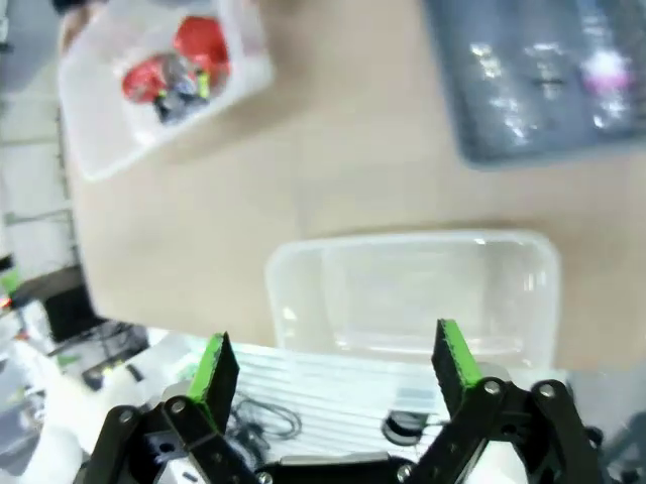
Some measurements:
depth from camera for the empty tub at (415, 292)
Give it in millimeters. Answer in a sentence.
Looking through the camera, the empty tub at (415, 292) is about 471 millimeters away.
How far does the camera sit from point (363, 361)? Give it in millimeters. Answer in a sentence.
Point (363, 361) lies at roughly 531 millimeters from the camera.
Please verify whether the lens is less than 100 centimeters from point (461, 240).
yes
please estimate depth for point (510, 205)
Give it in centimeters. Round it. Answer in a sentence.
Point (510, 205) sits 39 centimeters from the camera.
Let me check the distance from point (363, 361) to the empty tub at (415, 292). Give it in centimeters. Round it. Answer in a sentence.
Going straight from point (363, 361) to the empty tub at (415, 292) covers 14 centimeters.
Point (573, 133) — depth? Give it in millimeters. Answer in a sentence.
Looking through the camera, point (573, 133) is about 331 millimeters away.
